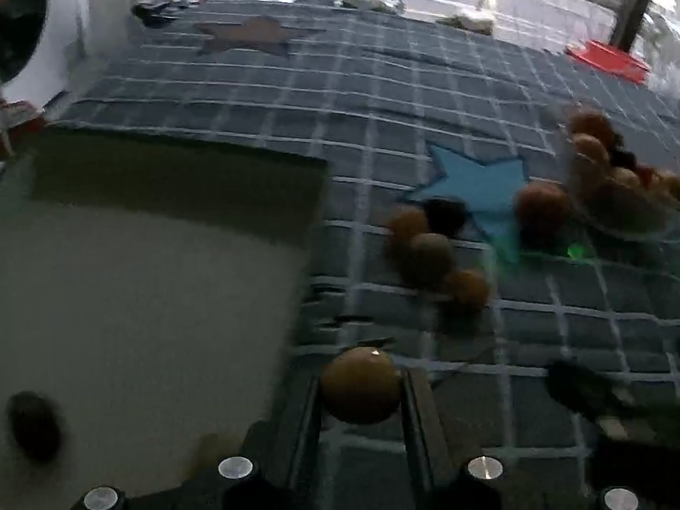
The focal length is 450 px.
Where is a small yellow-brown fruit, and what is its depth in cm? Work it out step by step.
Pixel: (361, 385)
Opposite edges: (318, 384), (400, 384)
Span in pixels = 400 - 318 = 82 px
Physical span: about 2.1 cm
Depth = focal length * physical span / span in pixels = 450 * 2.1 / 82 = 11.5 cm
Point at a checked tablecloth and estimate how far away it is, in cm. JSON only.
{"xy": [575, 301], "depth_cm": 24.1}
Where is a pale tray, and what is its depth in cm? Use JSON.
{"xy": [66, 279], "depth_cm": 19.9}
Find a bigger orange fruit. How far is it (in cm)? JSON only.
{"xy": [542, 205], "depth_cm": 25.8}
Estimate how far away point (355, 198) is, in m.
0.274
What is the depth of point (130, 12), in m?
1.340
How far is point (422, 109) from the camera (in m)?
0.367
